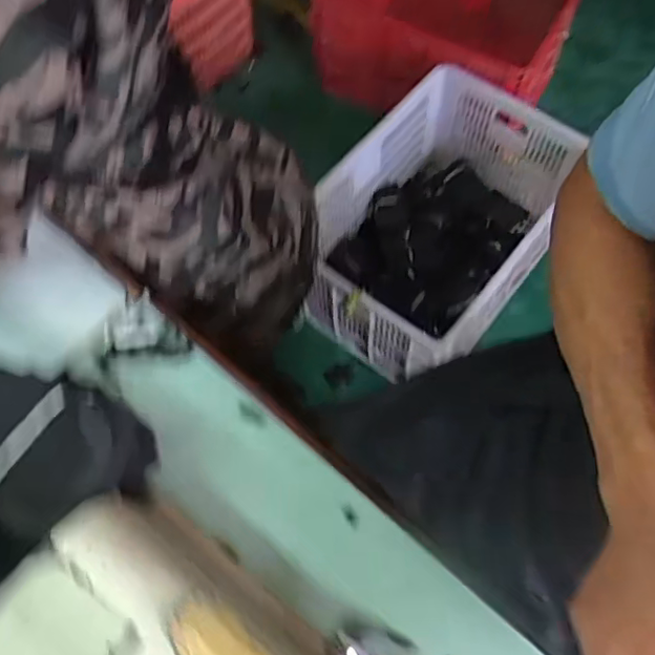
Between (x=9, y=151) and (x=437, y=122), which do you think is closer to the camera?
(x=9, y=151)

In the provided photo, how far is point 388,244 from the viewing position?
55.10 inches

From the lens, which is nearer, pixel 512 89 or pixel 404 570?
pixel 404 570

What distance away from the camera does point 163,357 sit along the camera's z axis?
2.048 feet

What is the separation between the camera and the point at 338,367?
141.5cm

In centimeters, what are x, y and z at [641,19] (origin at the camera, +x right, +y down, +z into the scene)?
(80.2, -78.6, 160.6)

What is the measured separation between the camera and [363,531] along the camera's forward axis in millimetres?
552

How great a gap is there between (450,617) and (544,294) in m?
1.095

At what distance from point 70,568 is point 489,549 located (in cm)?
32.5

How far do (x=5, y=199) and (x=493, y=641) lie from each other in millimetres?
537

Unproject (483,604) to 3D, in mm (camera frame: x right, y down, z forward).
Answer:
(130, 230, 524)

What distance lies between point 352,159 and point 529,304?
551 mm

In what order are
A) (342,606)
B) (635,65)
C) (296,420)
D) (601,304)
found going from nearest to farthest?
(601,304) → (342,606) → (296,420) → (635,65)

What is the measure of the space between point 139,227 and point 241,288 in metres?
0.161

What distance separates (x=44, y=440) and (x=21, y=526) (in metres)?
0.064

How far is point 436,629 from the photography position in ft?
1.709

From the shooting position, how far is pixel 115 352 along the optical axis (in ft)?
2.065

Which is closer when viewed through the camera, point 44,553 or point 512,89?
point 44,553

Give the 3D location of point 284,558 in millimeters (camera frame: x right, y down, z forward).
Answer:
(-37, 202, 549)

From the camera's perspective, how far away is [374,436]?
583mm

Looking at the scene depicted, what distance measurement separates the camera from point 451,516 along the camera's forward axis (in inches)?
21.12

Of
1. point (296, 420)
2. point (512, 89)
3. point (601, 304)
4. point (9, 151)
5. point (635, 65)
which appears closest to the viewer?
point (601, 304)

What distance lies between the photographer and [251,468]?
0.583 meters
